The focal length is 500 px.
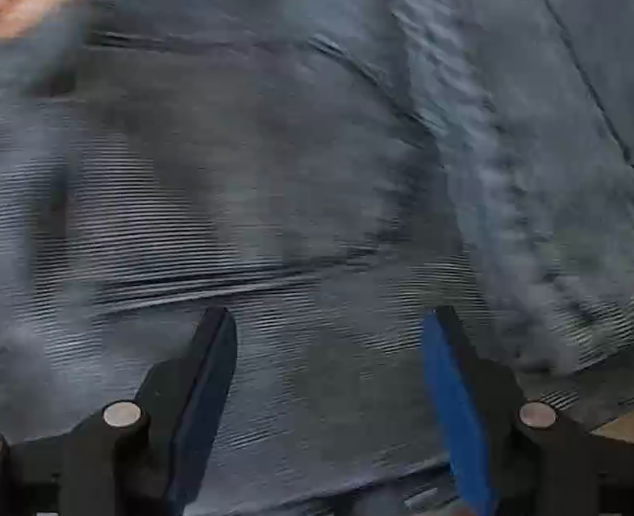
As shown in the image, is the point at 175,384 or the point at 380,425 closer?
the point at 175,384

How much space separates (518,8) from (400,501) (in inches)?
7.77

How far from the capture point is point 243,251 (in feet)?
0.496

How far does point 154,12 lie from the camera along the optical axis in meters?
0.173

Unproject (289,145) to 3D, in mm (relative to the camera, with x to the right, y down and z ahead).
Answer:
(-9, -38, 164)

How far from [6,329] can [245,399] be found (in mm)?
80

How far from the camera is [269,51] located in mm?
177

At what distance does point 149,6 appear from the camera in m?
0.173

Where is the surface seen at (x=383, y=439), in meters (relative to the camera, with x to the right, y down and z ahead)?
(0.017, 0.048, 0.123)

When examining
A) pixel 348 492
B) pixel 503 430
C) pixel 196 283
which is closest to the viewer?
pixel 503 430

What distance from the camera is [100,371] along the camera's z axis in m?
0.137

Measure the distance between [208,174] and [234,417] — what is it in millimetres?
75

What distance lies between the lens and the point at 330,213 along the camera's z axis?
0.521 ft

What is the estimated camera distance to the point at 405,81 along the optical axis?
0.178 metres

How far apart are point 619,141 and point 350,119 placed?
0.110 m

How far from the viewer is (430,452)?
0.398 ft

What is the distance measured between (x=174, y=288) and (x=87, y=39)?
99mm

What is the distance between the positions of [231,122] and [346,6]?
7.4 cm

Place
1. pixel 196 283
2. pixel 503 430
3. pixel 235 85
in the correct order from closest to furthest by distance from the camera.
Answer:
pixel 503 430
pixel 196 283
pixel 235 85

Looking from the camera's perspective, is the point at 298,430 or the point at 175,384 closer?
the point at 175,384

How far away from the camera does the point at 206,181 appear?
15.3cm

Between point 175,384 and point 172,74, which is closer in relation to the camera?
point 175,384

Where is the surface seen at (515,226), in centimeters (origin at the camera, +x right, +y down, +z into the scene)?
(6.6, -0.9, 15.6)
